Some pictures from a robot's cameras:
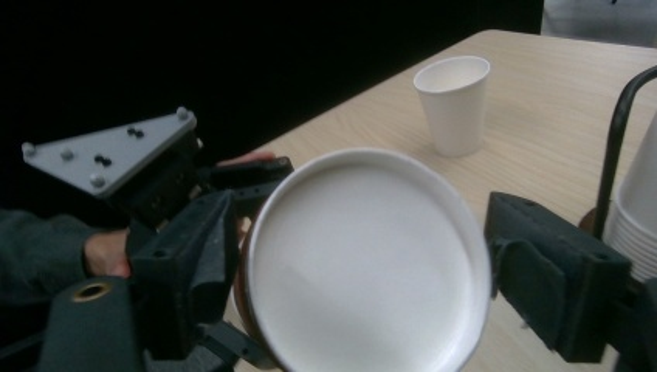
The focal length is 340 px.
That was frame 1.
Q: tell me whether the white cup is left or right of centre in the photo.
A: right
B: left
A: A: right
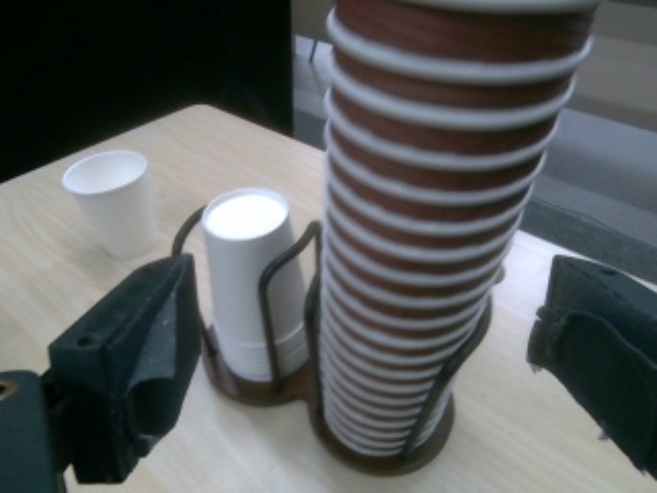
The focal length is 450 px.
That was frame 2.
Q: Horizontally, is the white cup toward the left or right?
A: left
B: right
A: A: left
